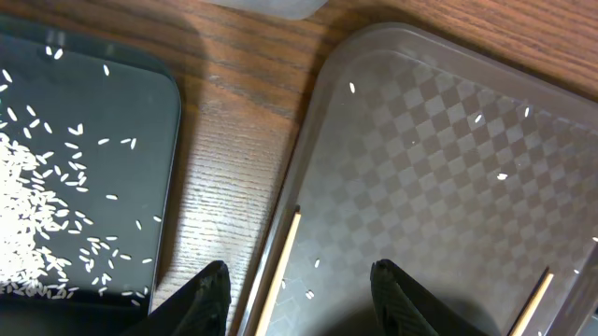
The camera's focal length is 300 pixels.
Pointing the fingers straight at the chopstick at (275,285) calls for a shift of 0.019 meters to the left and 0.107 meters down.
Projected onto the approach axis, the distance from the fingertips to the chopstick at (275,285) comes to 0.095 meters.
